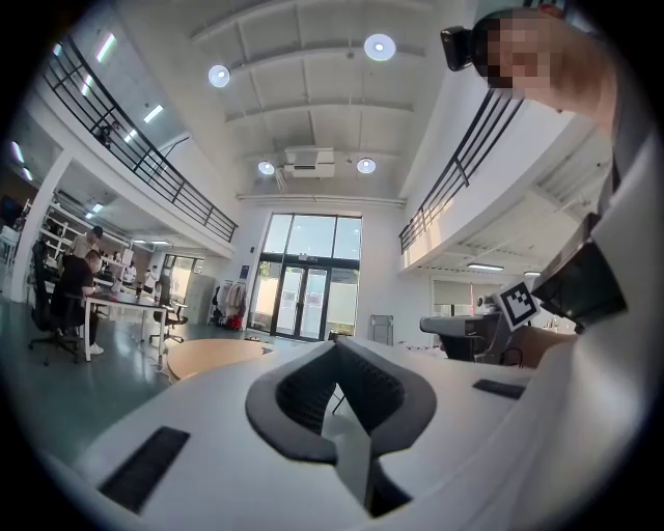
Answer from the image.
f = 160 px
<question>Find the distance between the spot at x=219, y=218 and the camera.
(1) 14.2 m
(2) 7.7 m
(3) 4.2 m</question>
<answer>3</answer>
<question>Tell me: the spot at x=420, y=179 or the spot at x=382, y=208, which is nearer the camera?
(1) the spot at x=382, y=208
(2) the spot at x=420, y=179</question>
<answer>2</answer>
<question>which one is more distant the spot at x=404, y=331 or the spot at x=311, y=197
(1) the spot at x=404, y=331
(2) the spot at x=311, y=197</question>
<answer>2</answer>
<question>Could you figure out which of the spot at x=270, y=124 and the spot at x=241, y=206 is farther away?
(1) the spot at x=241, y=206
(2) the spot at x=270, y=124</question>
<answer>1</answer>
